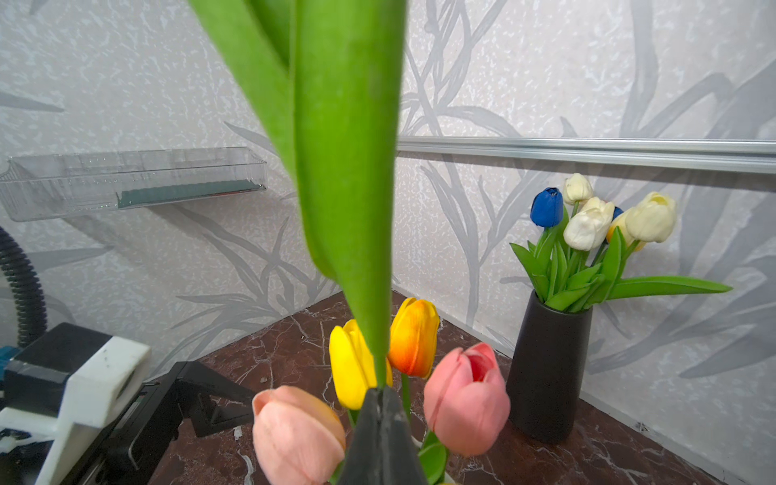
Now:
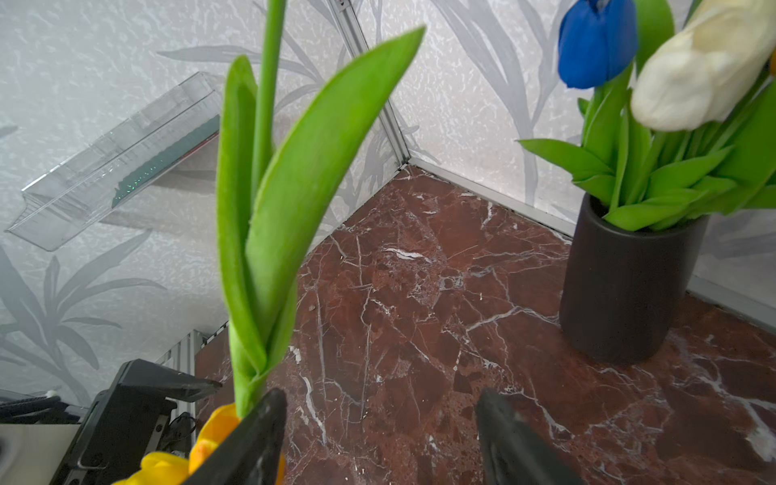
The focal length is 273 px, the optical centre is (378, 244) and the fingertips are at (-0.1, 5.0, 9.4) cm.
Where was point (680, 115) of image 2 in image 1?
[585, 241]
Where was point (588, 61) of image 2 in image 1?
[547, 214]
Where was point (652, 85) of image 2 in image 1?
[574, 227]
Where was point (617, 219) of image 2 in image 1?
[552, 303]
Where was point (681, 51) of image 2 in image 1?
[584, 216]
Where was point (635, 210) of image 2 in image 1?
[563, 294]
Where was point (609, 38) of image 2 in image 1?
[556, 208]
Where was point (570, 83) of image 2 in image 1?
[537, 222]
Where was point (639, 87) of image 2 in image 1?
[568, 228]
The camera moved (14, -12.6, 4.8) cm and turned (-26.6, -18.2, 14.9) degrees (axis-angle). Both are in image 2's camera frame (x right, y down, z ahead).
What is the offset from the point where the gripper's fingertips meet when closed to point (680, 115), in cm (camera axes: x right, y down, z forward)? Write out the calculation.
In image 1: (585, 241)
Lens distortion: small
Corrected for the turn = (585, 241) rotated by (26.6, 18.2, -14.9) degrees = (823, -49)
Disparity in y = -49 − 115 = -164 px
Pixels from centre = -49 − 244 = -293 px
Depth = (focal length × move down − pixels from centre × move ahead) ÷ disparity = (273 × (-12.6) − (-293) × 4.8) ÷ (-164) = (-3439.8 − (-1406.4)) ÷ (-164) = -2033.4 ÷ (-164) = 12.4 cm
Right of the camera ≈ 13.8 cm
Down from the camera ≈ -5.5 cm
Offset = (right, down, depth) − fingertips = (13.8, -5.5, 12.4) − (-0.1, 5.0, 9.4) = (13.9, -10.5, 3.0) cm
Is that point where the fingertips would close? no
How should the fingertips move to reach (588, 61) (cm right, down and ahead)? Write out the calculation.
In image 1: (547, 214)
Lens distortion: small
Corrected for the turn = (547, 214) rotated by (26.6, 18.2, -14.9) degrees = (740, -73)
Disparity in x = 740 − 588 = 152 px
Pixels from centre = 740 − 378 = 362 px
Depth = (focal length × move right − pixels from centre × move ahead) ÷ disparity = (273 × 14 − 362 × 4.8) ÷ 152 = (3822 − 1737.6) ÷ 152 = 2084.4 ÷ 152 = 13.7 cm
Right of the camera ≈ 10.6 cm
Down from the camera ≈ -8.6 cm
Offset = (right, down, depth) − fingertips = (10.6, -8.6, 13.7) − (-0.1, 5.0, 9.4) = (10.7, -13.6, 4.3) cm
Is that point where the fingertips would close? no
